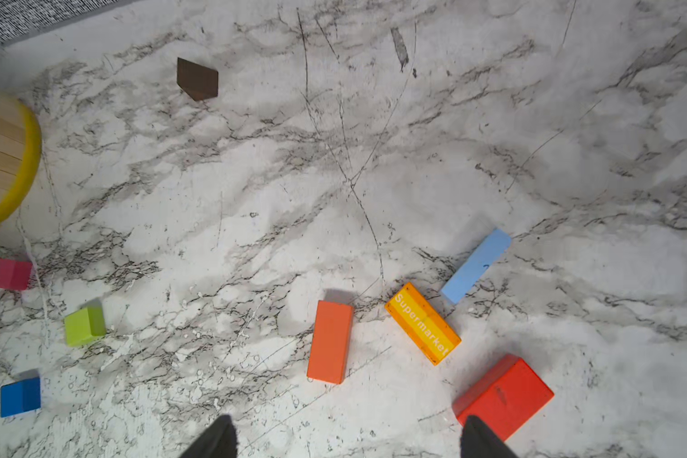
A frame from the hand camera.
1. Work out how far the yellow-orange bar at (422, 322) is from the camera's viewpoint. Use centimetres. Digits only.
23.6
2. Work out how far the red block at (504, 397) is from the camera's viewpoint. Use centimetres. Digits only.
20.5
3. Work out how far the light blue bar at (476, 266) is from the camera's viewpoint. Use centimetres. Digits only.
22.1
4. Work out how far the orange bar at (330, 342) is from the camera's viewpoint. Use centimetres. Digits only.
24.9
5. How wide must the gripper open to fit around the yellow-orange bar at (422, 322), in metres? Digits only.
0.028
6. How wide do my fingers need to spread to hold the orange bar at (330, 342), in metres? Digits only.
0.030
